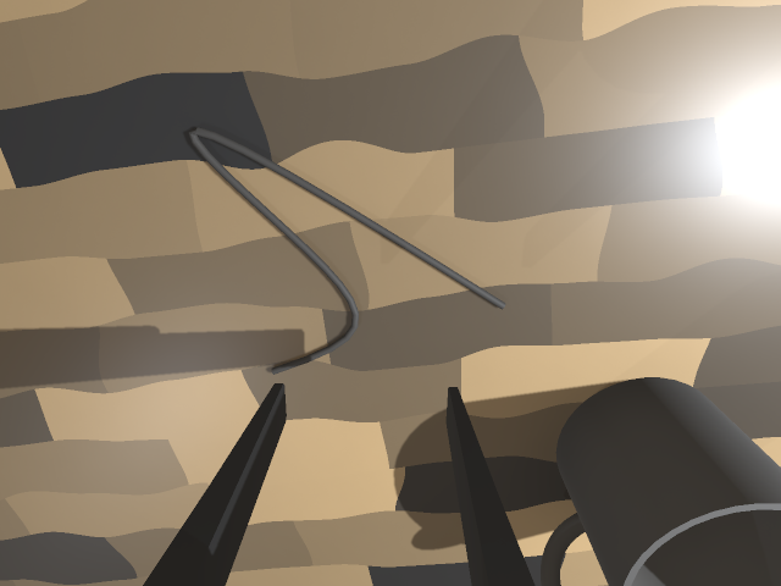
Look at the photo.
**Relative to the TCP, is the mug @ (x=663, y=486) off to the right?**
yes

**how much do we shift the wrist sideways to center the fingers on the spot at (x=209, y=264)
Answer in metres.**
left by 0.079

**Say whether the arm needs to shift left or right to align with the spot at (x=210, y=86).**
left

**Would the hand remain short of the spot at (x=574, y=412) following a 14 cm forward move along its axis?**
no

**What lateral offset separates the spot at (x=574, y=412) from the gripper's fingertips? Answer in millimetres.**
right by 107

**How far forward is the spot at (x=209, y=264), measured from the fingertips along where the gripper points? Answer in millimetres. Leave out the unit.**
60

